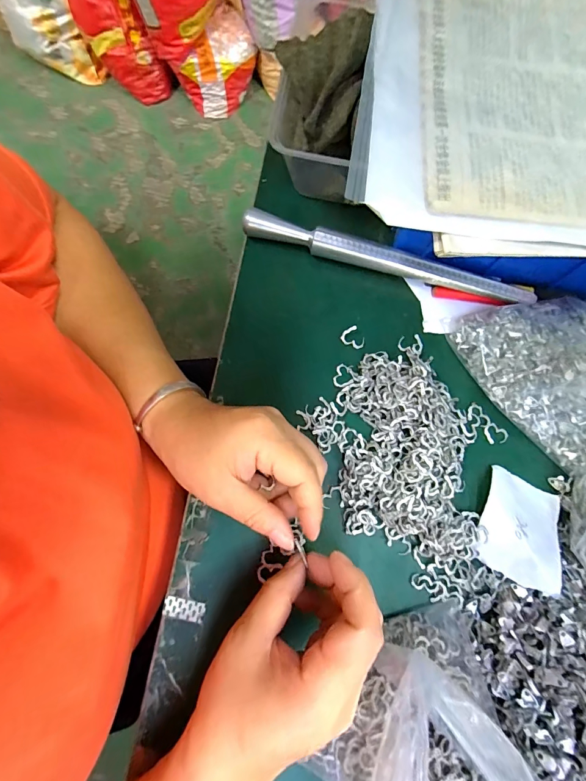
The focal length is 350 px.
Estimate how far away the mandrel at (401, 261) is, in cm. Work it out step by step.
Endpoints: (243, 220), (536, 302)
True span ≈ 25.0 cm
Span in the image = √((536 − 243)² + (302 − 220)²) = 304 px
Distance from the camera = focal length × true span ÷ span in the image = 350 × 25.0 ÷ 304 = 28.8 cm
